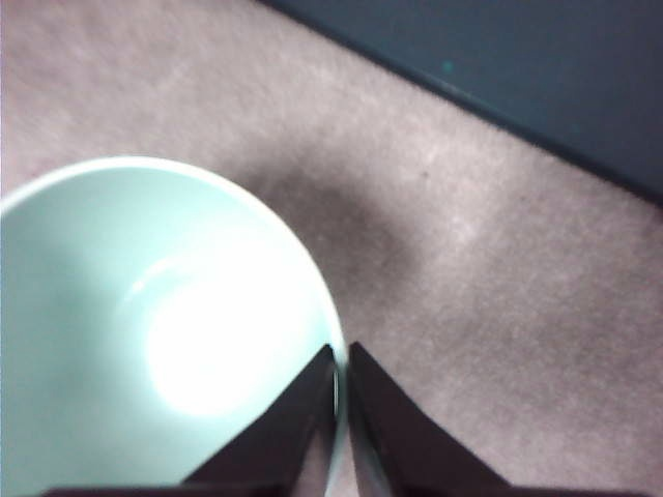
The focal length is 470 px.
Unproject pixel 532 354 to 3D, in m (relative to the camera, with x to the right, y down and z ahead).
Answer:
(0.064, 0.035, 0.154)

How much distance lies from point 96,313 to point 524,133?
16.2 centimetres

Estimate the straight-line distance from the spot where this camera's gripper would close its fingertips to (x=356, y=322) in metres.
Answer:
0.042

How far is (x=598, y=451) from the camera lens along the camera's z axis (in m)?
0.148

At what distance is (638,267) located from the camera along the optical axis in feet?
0.501

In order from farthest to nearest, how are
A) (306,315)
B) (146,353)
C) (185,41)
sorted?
(185,41) → (146,353) → (306,315)

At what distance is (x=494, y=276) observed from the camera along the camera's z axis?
160mm

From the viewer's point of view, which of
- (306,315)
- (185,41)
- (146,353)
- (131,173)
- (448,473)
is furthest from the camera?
(185,41)

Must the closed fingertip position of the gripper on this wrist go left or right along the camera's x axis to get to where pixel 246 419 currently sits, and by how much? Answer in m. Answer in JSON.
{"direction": "left", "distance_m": 0.033}

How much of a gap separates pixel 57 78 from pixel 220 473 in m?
0.196

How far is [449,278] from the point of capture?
162mm

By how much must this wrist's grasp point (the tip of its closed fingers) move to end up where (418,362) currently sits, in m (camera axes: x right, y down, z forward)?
(0.026, 0.010, 0.037)

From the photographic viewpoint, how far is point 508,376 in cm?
15.5

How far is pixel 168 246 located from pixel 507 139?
0.124 metres

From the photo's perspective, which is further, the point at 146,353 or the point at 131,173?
the point at 146,353

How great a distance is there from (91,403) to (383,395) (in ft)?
0.393

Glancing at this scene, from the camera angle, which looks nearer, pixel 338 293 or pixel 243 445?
pixel 243 445

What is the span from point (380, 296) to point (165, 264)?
0.077 metres

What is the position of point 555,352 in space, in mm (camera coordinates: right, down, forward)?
(71, 35, 154)

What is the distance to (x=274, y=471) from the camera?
7.0 centimetres

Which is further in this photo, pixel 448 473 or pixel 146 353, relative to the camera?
pixel 146 353

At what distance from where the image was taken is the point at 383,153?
17.2 centimetres

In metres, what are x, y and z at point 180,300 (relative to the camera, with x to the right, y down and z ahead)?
(-0.058, 0.020, 0.172)

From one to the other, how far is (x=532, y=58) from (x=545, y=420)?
123mm

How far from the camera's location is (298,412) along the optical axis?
3.41 inches

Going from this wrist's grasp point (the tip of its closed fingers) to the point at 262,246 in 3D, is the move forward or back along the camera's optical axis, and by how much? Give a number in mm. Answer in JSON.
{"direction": "forward", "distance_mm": 26}

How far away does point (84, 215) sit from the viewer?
0.140 m
